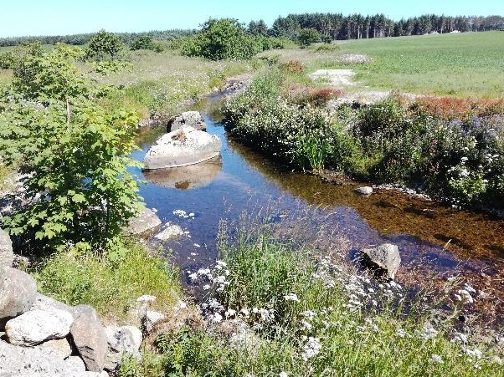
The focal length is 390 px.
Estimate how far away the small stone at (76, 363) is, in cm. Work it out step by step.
Endpoints: (64, 363), (84, 363)
Physical size ≈ 24.4 cm
Apparent size = 84 − 64 = 20 px
Distance from the camera = focal length × physical size ÷ apparent size = 390 × 24.4 ÷ 20 = 475.8 cm
